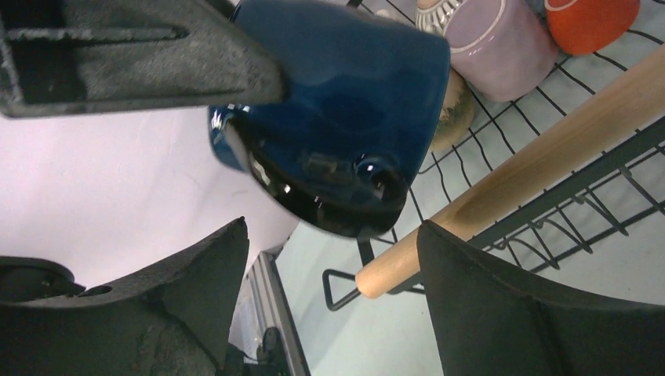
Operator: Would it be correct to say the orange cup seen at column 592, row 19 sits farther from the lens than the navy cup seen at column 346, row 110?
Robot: Yes.
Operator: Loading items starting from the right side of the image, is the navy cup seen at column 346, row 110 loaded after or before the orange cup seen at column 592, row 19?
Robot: After.
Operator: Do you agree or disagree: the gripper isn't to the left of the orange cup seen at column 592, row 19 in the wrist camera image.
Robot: Disagree.
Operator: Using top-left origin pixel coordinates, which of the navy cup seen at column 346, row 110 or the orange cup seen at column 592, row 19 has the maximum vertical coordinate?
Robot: The navy cup.
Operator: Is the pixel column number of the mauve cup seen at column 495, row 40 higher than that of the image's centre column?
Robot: Yes.
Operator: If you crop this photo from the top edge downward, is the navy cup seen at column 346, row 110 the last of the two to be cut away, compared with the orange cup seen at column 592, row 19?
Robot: Yes.
